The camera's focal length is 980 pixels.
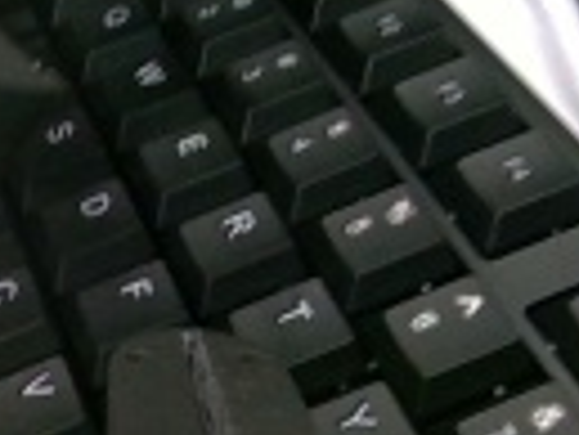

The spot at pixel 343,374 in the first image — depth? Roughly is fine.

0.14 metres

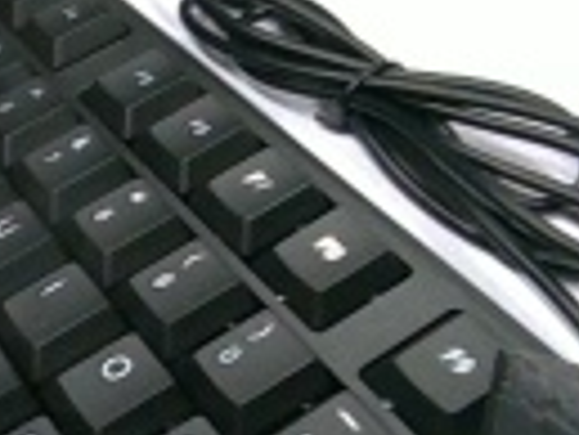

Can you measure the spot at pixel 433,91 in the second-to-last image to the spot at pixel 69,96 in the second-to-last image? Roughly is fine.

0.06 metres

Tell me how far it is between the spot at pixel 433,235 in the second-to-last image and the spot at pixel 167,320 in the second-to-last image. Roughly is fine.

0.04 metres

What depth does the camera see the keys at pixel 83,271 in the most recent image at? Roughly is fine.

0.17 metres

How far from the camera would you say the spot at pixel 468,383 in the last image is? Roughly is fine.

0.14 metres

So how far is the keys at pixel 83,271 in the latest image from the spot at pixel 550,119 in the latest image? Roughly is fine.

0.09 metres

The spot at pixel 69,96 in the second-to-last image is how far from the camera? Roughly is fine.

0.17 metres

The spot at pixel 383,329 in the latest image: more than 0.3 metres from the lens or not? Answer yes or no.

no

